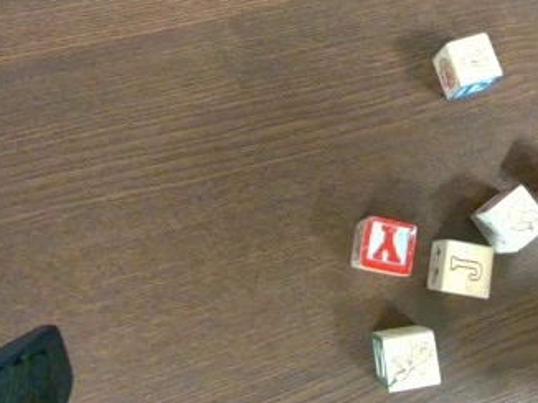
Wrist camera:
> To bring the blue-marked cube at column 467, row 61 toward the red-faced cube at column 383, row 251, should the gripper drag it leftward in the image?
(A) yes (B) no
(A)
> From the camera's spot, on which side of the blue-marked cube at column 467, row 61 should I tell someone to look for the red-faced cube at column 383, row 251, right or left?
(A) right (B) left
(B)
